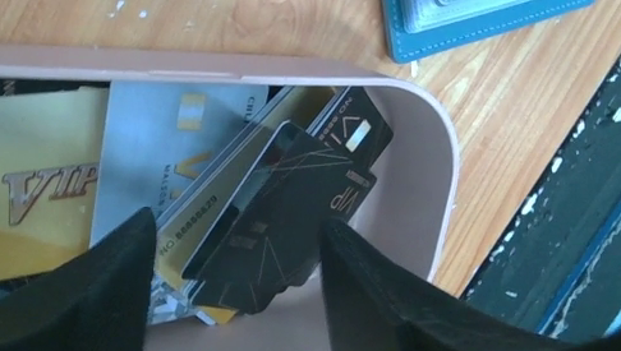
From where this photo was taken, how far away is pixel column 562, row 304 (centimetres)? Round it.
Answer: 32 centimetres.
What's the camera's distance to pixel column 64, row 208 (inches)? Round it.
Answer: 6 inches.
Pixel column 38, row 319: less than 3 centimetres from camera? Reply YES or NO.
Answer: NO.
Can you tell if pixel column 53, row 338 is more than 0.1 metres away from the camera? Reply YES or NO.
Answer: NO.
